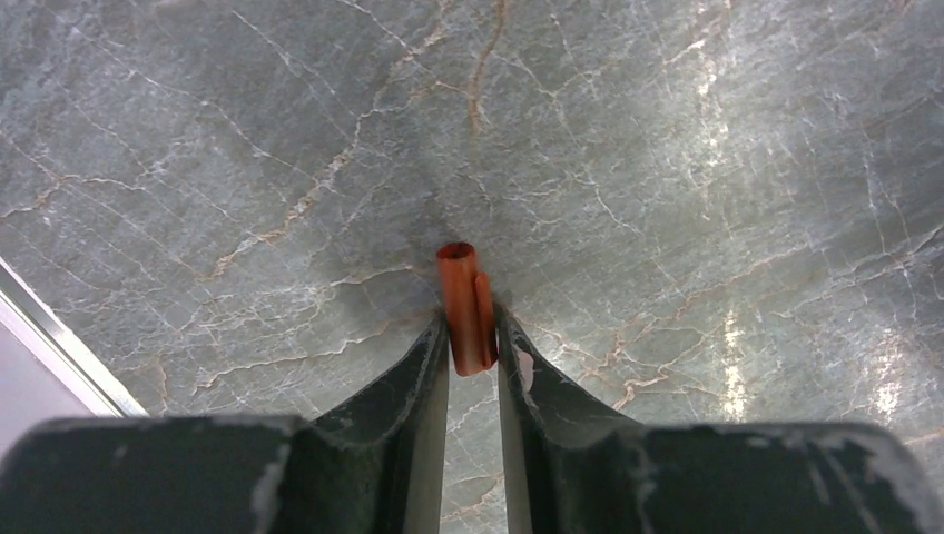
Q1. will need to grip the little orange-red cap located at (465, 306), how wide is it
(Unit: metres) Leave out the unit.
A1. 0.014

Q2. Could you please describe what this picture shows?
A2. A dark two-fingered gripper is positioned around a small pen-cap-like object with a clip, above a veined stone-like surface.

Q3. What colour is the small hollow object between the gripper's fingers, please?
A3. Orange-red.

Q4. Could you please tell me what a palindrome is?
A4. A palindrome is a word or phrase that reads the same forwards and backwards.

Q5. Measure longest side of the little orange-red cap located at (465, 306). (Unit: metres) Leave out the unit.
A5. 0.039

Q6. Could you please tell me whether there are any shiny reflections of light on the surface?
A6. Yes, on the right side.

